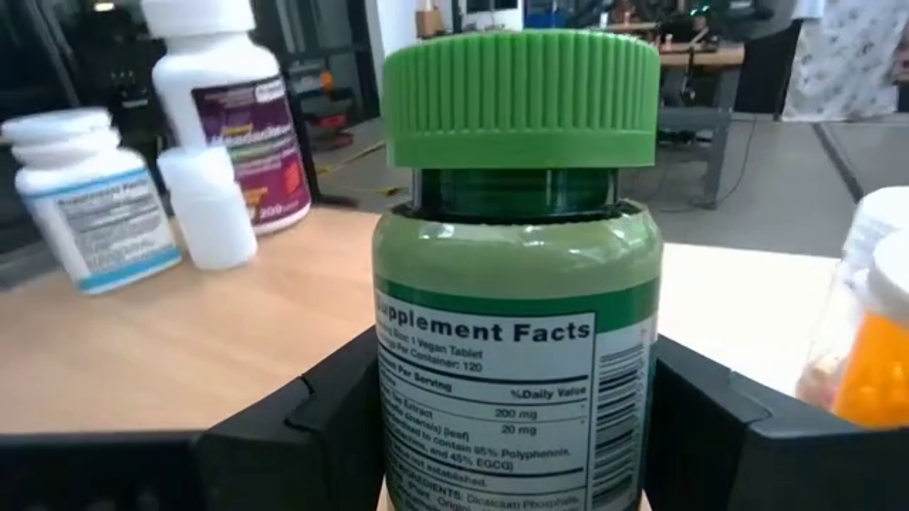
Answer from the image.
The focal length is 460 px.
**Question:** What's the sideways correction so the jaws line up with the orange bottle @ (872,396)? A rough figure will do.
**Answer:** For the orange bottle @ (872,396): 3 in right.

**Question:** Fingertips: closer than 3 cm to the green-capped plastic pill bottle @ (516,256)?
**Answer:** no

